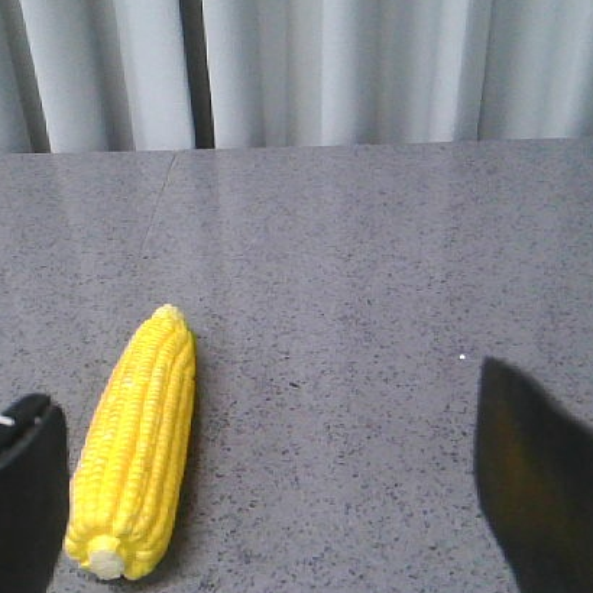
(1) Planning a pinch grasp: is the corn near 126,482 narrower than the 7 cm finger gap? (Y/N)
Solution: Y
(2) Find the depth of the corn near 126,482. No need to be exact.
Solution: 0.31 m
